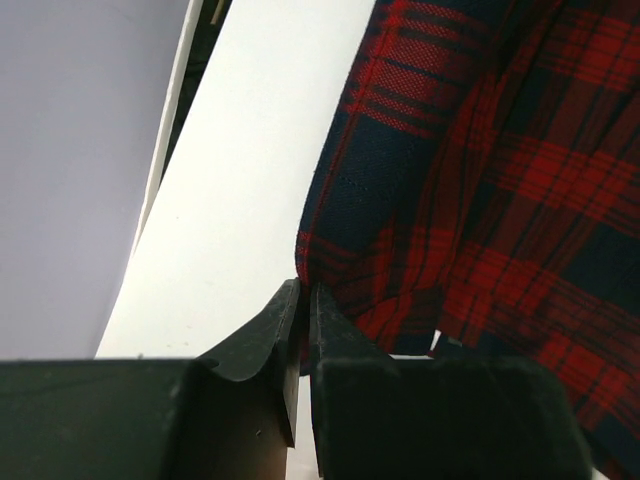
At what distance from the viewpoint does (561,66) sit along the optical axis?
0.851 feet

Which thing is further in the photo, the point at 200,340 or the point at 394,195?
the point at 200,340

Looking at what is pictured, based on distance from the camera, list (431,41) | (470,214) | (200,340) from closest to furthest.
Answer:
(431,41) → (470,214) → (200,340)

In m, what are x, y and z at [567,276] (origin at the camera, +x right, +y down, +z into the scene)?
(0.163, 0.021, 0.258)

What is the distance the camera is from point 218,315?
1.384 feet

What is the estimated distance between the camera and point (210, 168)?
44.3 cm

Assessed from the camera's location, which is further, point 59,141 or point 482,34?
point 59,141

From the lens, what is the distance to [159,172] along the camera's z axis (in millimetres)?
507

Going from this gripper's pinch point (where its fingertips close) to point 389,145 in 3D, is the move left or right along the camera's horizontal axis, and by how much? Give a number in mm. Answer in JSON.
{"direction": "right", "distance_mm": 30}

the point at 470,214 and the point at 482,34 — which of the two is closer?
the point at 482,34

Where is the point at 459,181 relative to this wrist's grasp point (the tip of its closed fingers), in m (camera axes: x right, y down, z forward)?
(0.090, -0.056, 0.090)

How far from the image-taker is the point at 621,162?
0.245 metres

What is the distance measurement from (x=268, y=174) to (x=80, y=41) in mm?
235

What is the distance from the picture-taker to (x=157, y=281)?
1.578 ft

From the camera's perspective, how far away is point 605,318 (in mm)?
243

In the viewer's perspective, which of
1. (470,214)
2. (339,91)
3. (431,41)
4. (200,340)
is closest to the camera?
(431,41)

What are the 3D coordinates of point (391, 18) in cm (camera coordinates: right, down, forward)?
(2.3, -7.8, 13.3)

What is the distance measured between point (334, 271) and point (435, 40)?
0.286 ft

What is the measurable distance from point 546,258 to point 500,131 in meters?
0.092

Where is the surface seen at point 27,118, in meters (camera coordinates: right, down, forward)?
(-0.295, -0.127, 0.386)

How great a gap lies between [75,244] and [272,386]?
19.78 inches

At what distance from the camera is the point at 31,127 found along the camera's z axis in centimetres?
39.1

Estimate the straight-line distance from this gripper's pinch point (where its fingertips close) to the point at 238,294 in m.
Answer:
0.274

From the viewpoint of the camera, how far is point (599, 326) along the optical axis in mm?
244

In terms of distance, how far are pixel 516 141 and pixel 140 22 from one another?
41.6 cm

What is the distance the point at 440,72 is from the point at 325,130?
240 mm

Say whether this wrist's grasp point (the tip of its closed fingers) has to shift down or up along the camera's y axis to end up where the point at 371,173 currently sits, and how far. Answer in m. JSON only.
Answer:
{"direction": "up", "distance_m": 0.042}
